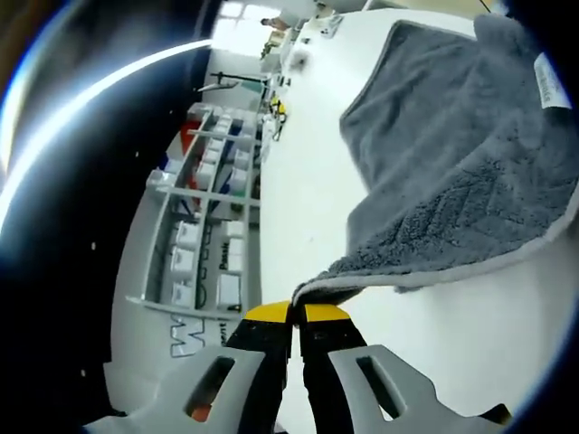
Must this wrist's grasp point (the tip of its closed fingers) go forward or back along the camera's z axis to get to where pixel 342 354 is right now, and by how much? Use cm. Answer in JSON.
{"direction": "back", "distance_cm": 6.6}

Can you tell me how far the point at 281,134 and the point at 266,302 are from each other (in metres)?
0.85

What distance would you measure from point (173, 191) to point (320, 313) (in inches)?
103.51

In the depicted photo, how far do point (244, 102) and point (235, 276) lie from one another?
15.308 ft

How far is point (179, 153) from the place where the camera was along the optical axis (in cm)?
351.1

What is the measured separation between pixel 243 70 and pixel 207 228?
14.656 ft

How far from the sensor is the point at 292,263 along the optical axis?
580 mm

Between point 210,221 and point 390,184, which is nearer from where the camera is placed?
point 390,184

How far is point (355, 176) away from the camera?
34.7cm

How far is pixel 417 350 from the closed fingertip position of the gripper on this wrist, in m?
0.20

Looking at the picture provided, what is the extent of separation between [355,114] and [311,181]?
0.24 metres

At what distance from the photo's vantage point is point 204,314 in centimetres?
154.0

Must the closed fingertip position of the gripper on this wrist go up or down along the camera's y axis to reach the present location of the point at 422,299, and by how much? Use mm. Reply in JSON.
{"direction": "down", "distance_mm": 49}

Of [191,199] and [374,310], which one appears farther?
[191,199]

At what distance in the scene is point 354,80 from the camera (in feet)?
1.20

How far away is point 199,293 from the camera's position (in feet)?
7.08

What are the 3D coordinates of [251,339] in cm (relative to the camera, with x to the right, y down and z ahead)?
(-1.8, 5.3, 6.9)

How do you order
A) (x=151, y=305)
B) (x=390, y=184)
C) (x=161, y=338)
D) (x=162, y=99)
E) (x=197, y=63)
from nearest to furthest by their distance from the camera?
(x=390, y=184) < (x=151, y=305) < (x=161, y=338) < (x=162, y=99) < (x=197, y=63)

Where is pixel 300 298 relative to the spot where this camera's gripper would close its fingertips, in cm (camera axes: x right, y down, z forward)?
(0.7, 0.0, -1.3)

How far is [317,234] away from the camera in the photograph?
459 mm

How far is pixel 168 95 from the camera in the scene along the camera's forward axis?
2.79 metres

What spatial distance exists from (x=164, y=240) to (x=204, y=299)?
0.94m

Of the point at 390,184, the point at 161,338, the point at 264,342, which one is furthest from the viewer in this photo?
the point at 161,338

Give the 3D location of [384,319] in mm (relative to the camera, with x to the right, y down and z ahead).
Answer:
(131, 147, 224)

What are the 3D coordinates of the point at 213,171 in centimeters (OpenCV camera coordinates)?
(-120.8, -69.2, 270.5)

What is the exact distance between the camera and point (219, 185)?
335.6cm
